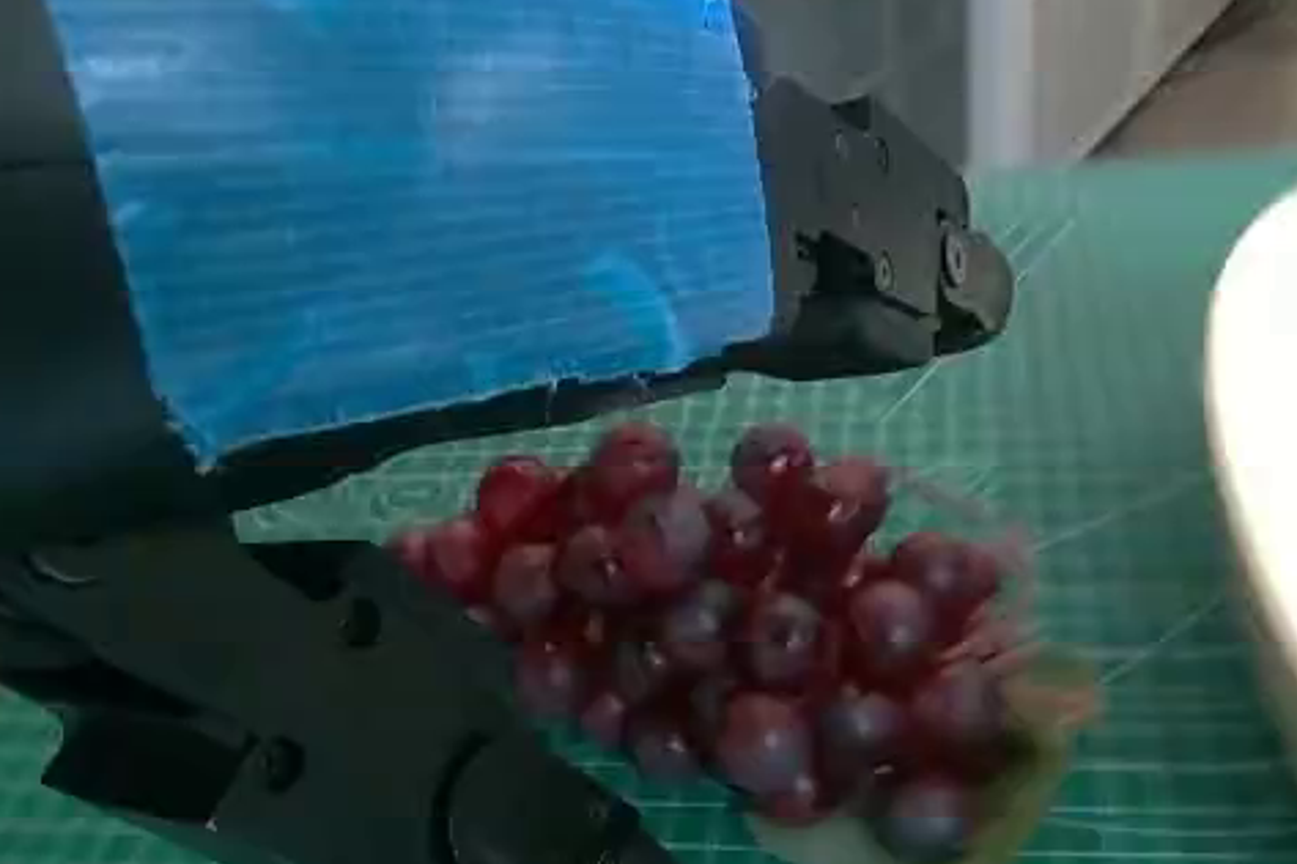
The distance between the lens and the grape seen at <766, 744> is 186 millimeters.
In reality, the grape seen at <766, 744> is 16 millimeters wide.
